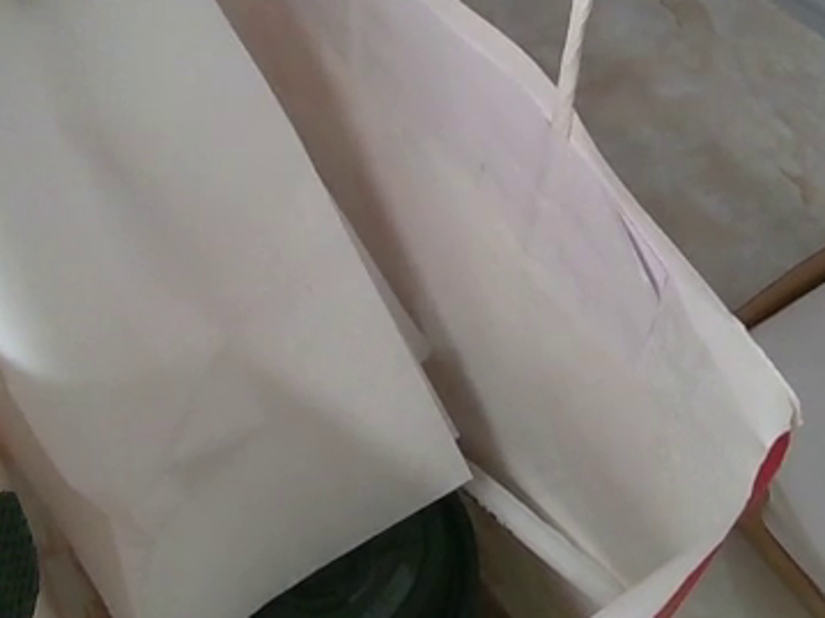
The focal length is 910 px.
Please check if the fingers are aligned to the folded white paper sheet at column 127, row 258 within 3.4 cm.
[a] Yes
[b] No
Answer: [b] No
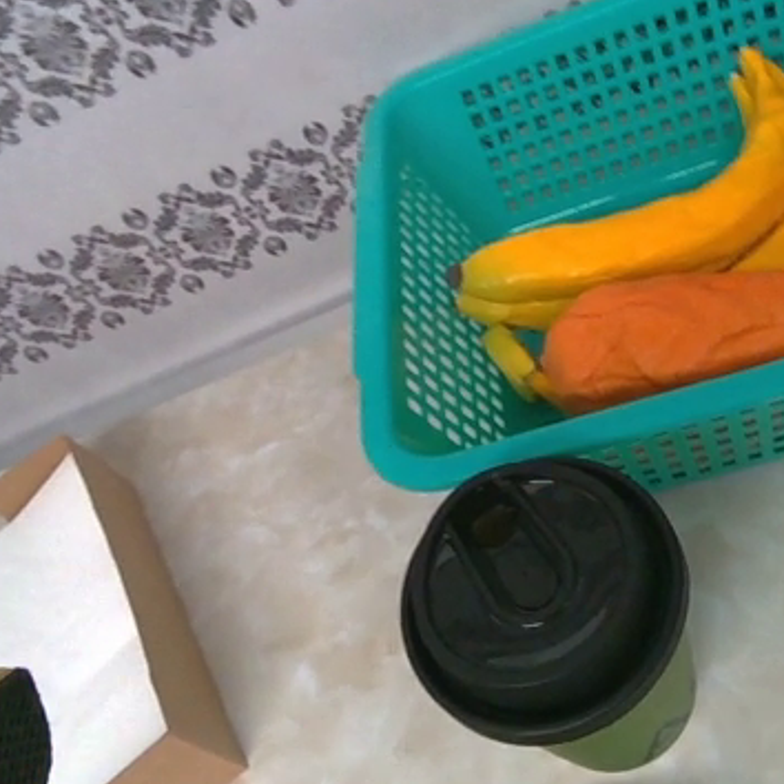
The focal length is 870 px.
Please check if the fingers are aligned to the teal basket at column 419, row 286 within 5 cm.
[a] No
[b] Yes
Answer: [a] No
